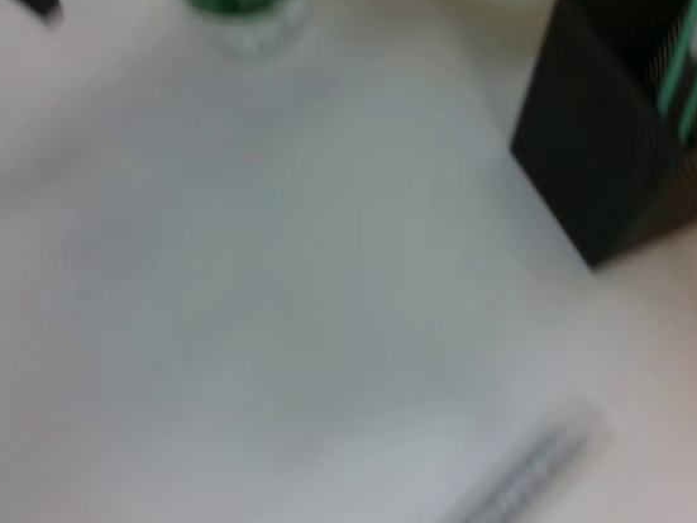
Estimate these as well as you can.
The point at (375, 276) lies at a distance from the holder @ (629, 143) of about 12.4 cm.
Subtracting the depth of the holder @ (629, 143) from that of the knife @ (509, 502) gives 4.0 cm.
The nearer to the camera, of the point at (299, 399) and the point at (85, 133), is the point at (299, 399).
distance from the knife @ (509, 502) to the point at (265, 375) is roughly 10.9 cm
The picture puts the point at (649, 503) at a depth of 29.2 cm.
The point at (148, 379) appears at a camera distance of 32.2 cm.
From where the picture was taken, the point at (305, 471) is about 30.4 cm away.
